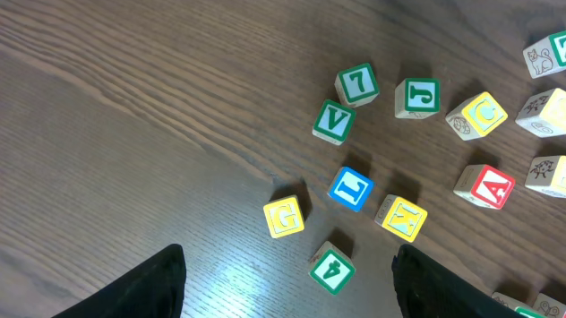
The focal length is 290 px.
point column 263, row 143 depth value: 0.291 meters
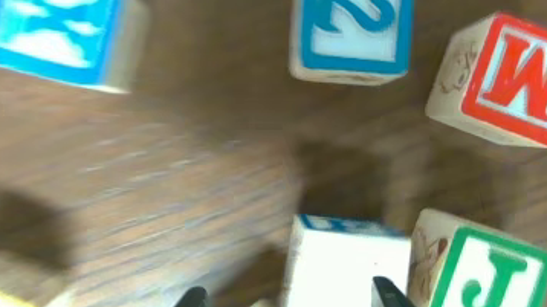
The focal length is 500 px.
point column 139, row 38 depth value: 0.159 meters
